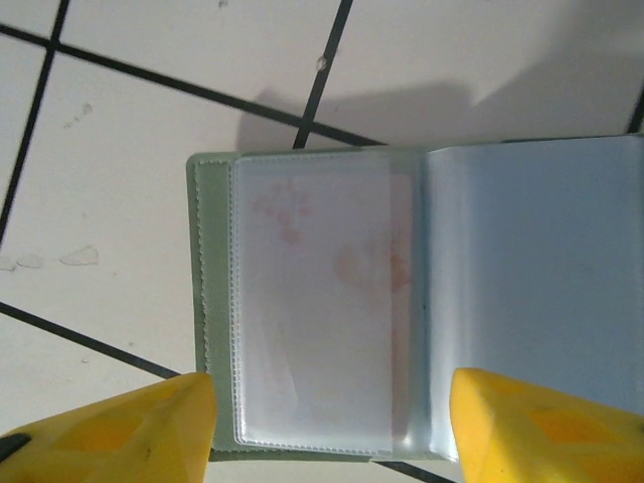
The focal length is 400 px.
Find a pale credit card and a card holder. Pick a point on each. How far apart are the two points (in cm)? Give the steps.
Pale credit card: pixel (322, 302), depth ≈ 12.7 cm
Card holder: pixel (211, 302), depth ≈ 13.2 cm
Offset across the image ≈ 3.7 cm
Depth offset = 13.2 − 12.7 = 0.5 cm
Total distance = √(offset across the image² + depth offset²) = √(3.7² + 0.5²) = 3.7 cm
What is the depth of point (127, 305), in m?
0.145
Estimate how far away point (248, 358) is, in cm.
13.0
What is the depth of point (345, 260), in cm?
12.6
